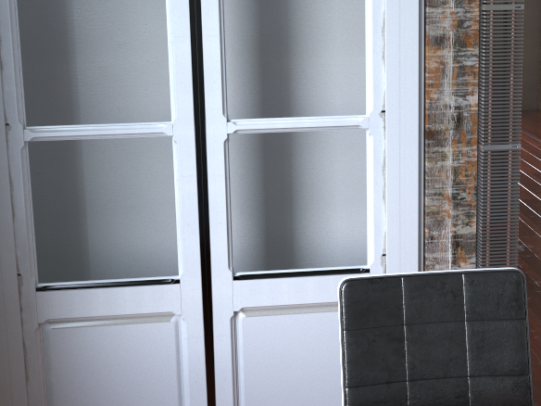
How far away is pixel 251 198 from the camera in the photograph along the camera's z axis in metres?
2.73

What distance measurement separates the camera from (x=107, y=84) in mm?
2604

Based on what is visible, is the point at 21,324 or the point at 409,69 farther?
the point at 21,324

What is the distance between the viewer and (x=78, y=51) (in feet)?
8.44

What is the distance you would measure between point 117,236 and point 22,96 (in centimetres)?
64

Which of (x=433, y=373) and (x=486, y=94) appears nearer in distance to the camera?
(x=433, y=373)

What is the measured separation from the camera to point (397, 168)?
234 centimetres

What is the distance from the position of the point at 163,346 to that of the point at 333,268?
21.4 inches

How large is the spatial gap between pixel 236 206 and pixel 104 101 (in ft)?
1.78

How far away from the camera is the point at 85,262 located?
2.76 meters

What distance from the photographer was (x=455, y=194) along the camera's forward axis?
2.37 meters

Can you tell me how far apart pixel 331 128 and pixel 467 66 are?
0.43 meters

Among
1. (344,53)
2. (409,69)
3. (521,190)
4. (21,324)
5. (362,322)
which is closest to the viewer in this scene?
(362,322)

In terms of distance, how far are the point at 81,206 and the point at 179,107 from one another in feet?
2.04

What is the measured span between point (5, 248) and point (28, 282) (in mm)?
117

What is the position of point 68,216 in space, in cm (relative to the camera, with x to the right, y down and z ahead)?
(-65, 4, 272)

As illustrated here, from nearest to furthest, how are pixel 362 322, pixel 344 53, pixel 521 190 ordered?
pixel 362 322
pixel 344 53
pixel 521 190

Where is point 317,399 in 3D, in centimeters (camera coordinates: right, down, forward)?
(14, 59, 255)

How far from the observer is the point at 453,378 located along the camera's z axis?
6.13ft

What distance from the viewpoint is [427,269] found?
243 centimetres

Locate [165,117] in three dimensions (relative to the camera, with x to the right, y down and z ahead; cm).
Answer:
(-34, -27, 264)

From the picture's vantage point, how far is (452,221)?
2394mm
